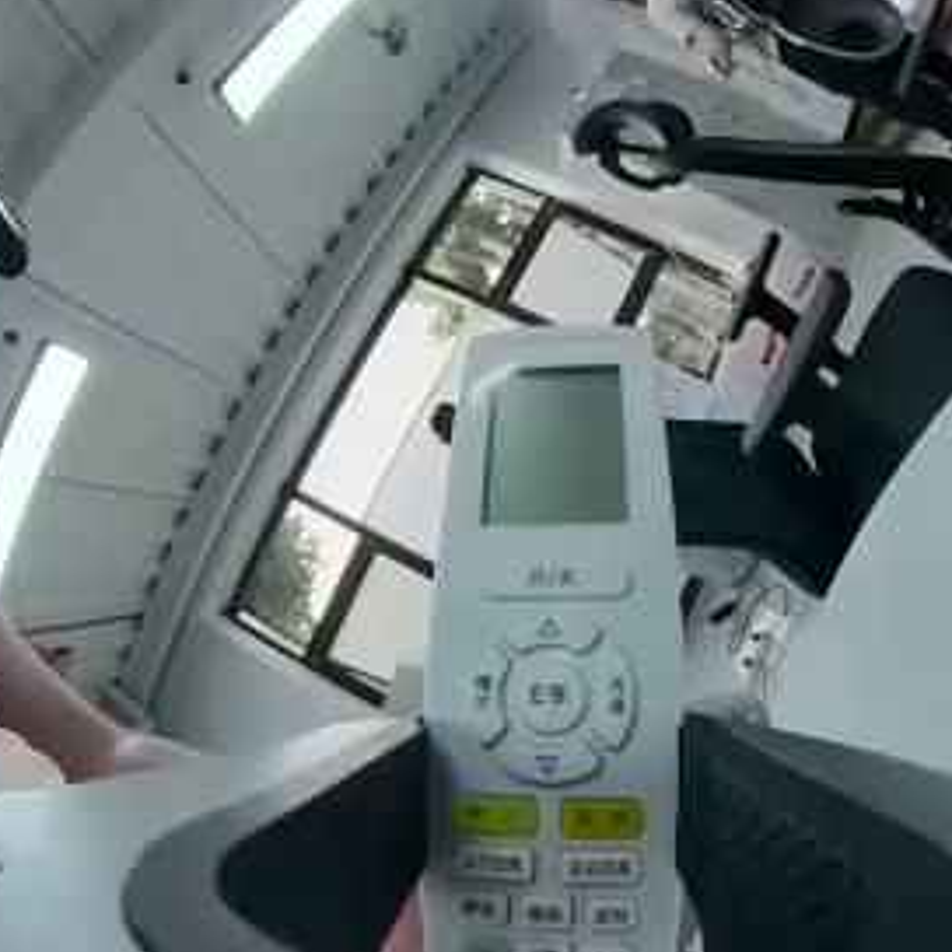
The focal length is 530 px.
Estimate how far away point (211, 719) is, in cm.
278.6
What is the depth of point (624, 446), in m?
0.103
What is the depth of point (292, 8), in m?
1.470
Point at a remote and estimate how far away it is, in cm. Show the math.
Position in the image: (547, 649)
Edges: (421, 673), (684, 673)
Span in the image = 684 - 421 = 263 px
Real span ~ 4.9 cm
Distance from the camera = focal length * real span / span in the image = 530 * 4.9 / 263 = 9.9 cm
